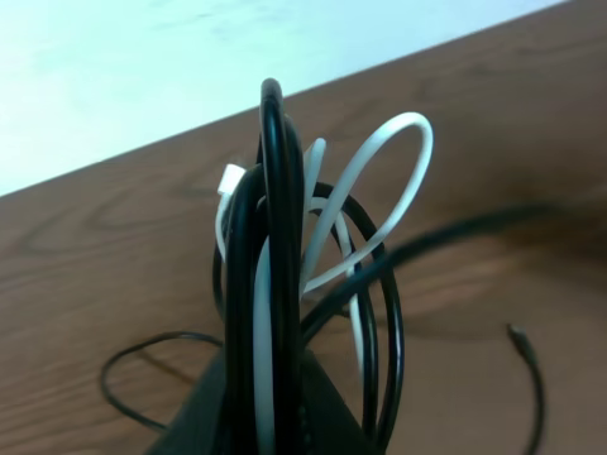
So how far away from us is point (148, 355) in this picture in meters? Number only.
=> 0.362
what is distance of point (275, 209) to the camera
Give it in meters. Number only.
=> 0.077
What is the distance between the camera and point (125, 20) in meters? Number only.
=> 0.413
